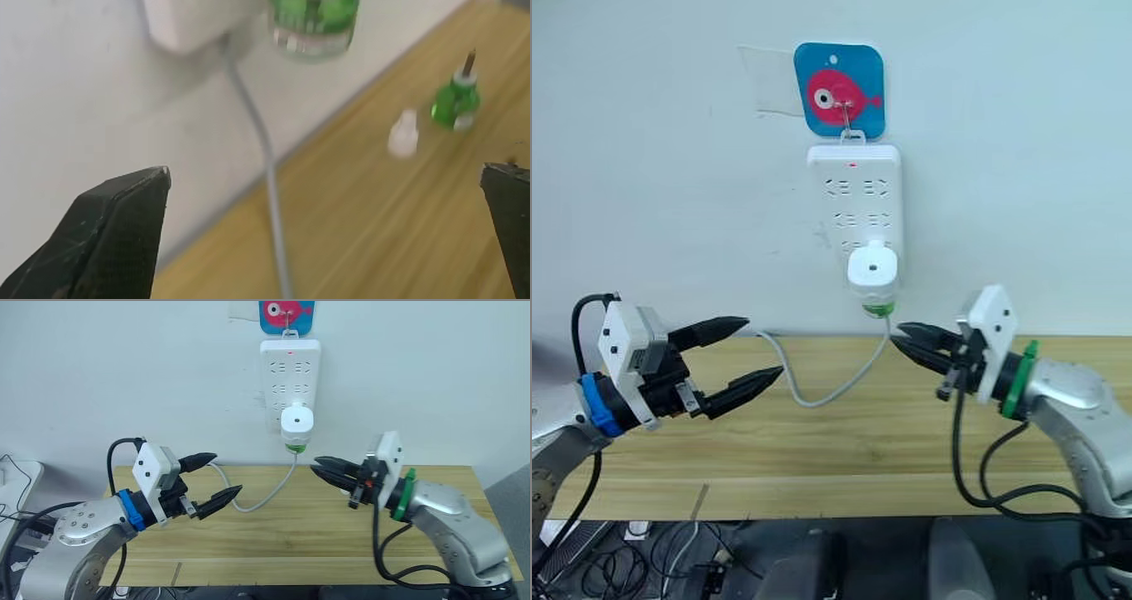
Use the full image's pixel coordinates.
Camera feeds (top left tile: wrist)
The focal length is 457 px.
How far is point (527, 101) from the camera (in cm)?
48.0
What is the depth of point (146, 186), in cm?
8.7
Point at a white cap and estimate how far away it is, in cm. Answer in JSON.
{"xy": [402, 133], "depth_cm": 40.9}
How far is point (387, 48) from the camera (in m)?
0.50
